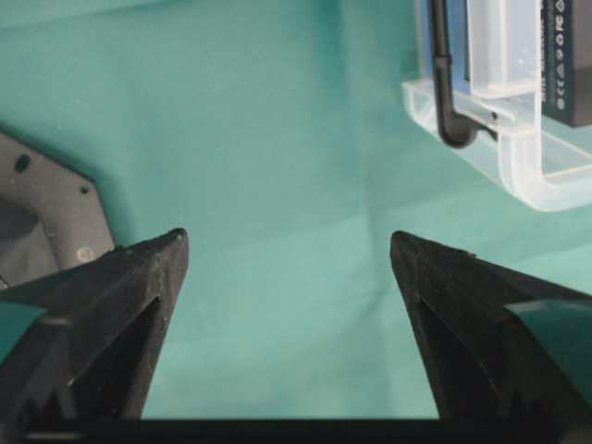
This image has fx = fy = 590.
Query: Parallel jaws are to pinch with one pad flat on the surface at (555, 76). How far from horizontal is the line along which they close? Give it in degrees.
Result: approx. 11°
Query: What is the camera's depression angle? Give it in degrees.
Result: approx. 65°
